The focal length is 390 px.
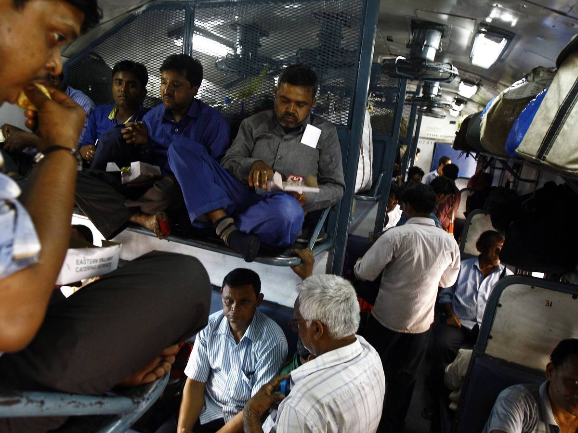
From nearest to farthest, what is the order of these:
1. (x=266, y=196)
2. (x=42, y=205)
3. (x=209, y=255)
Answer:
(x=42, y=205), (x=266, y=196), (x=209, y=255)

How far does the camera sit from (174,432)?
2997 mm

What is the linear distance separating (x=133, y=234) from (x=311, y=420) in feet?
9.99

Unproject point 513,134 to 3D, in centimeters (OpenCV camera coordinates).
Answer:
(138, -50, 246)

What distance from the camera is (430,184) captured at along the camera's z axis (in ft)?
20.1

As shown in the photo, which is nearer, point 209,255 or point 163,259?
point 163,259

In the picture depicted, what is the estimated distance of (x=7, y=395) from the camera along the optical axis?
29.9 inches

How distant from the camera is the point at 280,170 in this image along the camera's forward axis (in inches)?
104

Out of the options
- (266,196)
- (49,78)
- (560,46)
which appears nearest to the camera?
(49,78)

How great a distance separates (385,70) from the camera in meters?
4.54

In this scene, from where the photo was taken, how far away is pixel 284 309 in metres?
3.51

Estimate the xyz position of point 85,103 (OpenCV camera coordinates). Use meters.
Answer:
(-1.90, -1.05, 3.63)

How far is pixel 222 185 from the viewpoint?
2325 millimetres

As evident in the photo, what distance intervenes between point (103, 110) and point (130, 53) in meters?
0.60

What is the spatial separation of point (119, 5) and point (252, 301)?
2801mm

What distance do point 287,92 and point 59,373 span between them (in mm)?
2161

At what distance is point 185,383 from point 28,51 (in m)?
2.83

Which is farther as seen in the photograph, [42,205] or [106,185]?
[106,185]

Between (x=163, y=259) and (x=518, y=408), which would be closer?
(x=163, y=259)

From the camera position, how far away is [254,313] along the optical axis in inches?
118

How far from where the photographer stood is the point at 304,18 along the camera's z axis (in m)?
3.03

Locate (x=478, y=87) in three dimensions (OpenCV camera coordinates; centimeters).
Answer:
(404, -277, 854)

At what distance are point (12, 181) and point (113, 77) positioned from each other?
302 centimetres
